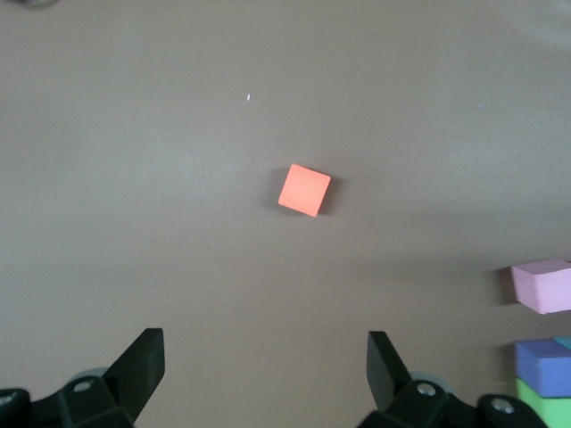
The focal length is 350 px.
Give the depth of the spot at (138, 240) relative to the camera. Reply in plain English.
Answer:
From the lens, the spot at (138, 240) is about 0.600 m away.
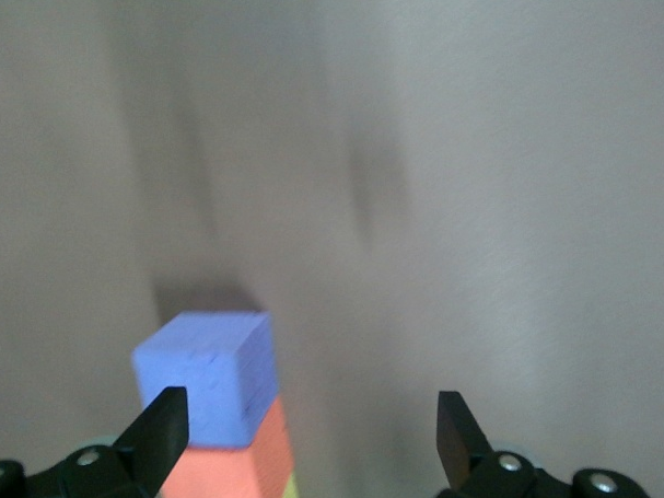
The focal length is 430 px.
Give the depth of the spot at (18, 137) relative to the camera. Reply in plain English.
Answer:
From the lens, the spot at (18, 137) is about 0.279 m away.
